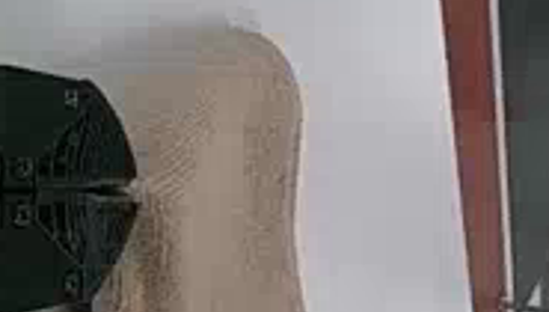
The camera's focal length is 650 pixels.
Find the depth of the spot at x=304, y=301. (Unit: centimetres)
approx. 41.2 centimetres
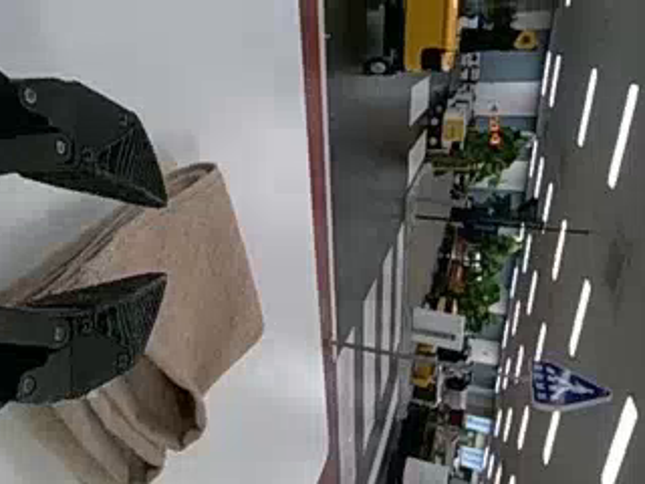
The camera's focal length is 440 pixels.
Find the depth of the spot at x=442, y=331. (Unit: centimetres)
approx. 757.3 centimetres
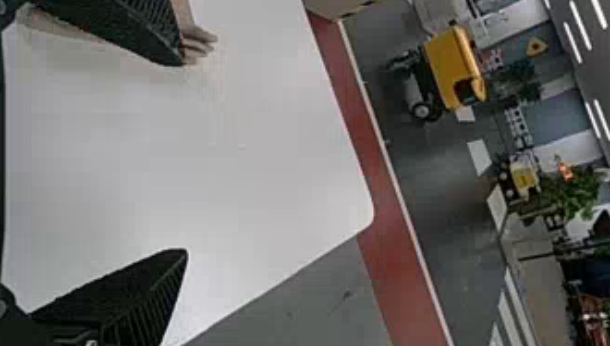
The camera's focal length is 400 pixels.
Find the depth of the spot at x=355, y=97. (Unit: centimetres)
approx. 303.6 centimetres
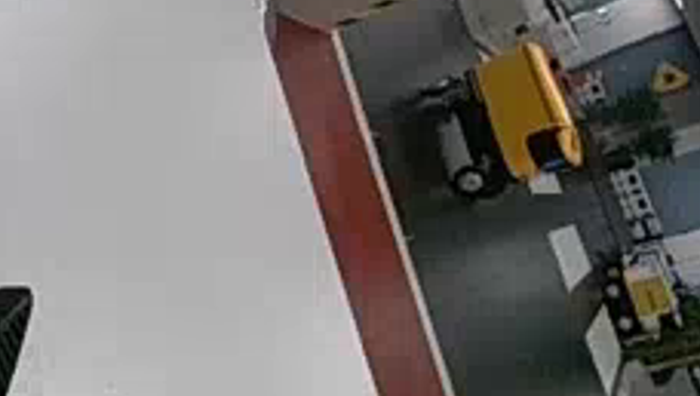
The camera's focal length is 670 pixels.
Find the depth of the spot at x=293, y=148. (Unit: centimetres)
approx. 56.2 centimetres
